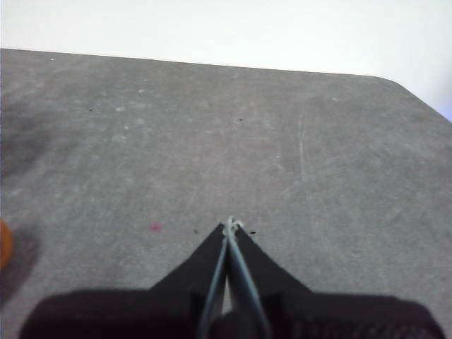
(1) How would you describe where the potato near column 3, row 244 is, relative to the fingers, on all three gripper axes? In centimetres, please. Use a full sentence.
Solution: In the end effector's own frame, reaching the potato near column 3, row 244 takes a move of 16.4 cm left, 6.2 cm down and 8.0 cm forward.
